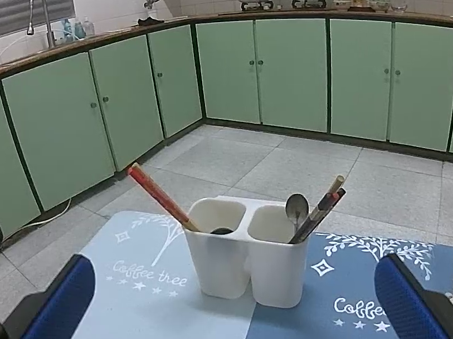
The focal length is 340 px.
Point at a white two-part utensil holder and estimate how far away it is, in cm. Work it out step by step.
Pixel: (257, 252)
Edges: (188, 243), (305, 258)
Size in the image = √((305 - 188)² + (258 - 243)²) = 118 px
Actual size ≈ 14.2 cm
Depth = focal length · actual size / size in the image = 340 · 14.2 / 118 = 40.9 cm
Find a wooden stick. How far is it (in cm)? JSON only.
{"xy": [136, 172], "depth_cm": 35.8}
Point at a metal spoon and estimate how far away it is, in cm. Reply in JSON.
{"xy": [297, 205], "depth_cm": 40.8}
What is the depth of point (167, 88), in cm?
213.3
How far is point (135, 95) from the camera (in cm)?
189.0
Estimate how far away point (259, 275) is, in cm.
40.4
